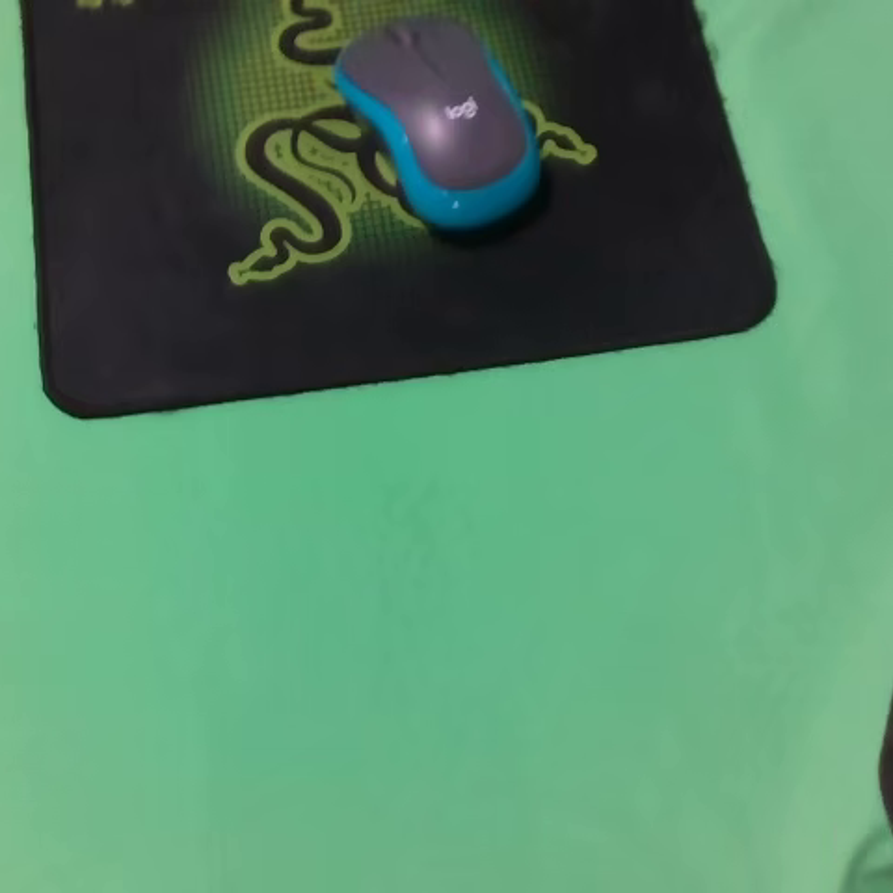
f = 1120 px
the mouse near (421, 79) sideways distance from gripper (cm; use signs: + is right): +1.7
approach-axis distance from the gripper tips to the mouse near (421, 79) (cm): 33.2
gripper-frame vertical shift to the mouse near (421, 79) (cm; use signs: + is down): -3.9
